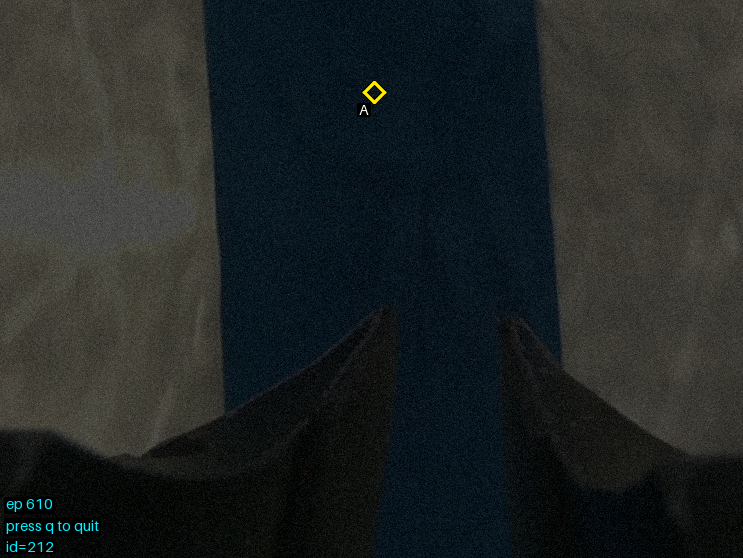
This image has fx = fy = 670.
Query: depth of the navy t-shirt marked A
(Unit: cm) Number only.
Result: 35.3
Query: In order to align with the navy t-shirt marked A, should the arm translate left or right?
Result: left
